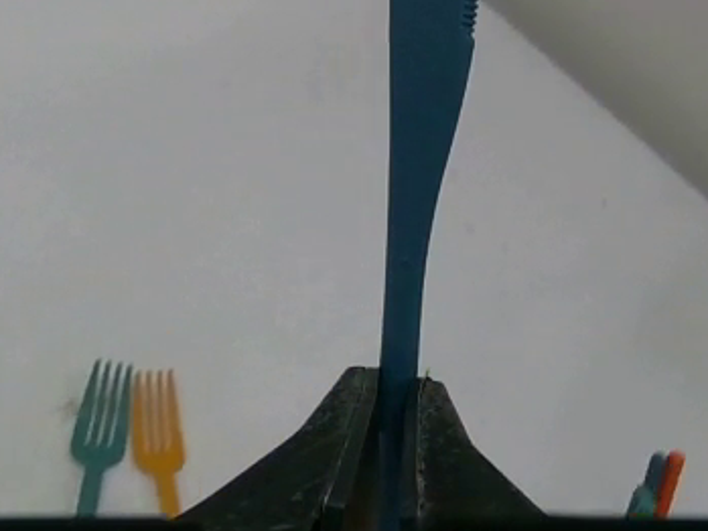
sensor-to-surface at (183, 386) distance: 39.5cm.
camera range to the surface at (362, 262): 49.3cm.
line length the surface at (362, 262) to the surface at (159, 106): 16.4cm.
